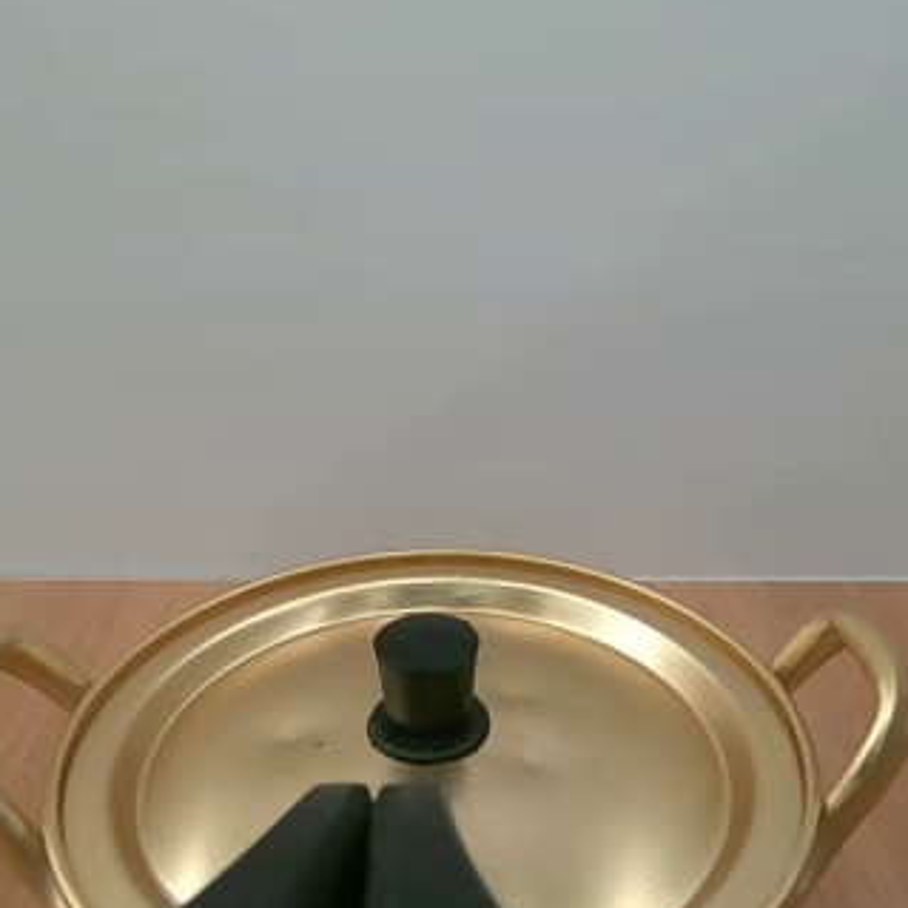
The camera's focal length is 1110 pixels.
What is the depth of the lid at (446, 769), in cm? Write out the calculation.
True size ~ 16.6 cm
Edge pixels: (75, 717), (813, 822)
Apparent size = sqrt((813 - 75)**2 + (822 - 717)**2) = 745 px
Distance = focal length * true size / apparent size = 1110 * 16.6 / 745 = 24.7 cm
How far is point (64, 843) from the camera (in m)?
0.219
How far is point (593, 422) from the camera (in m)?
0.417
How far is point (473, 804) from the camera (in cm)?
22.9
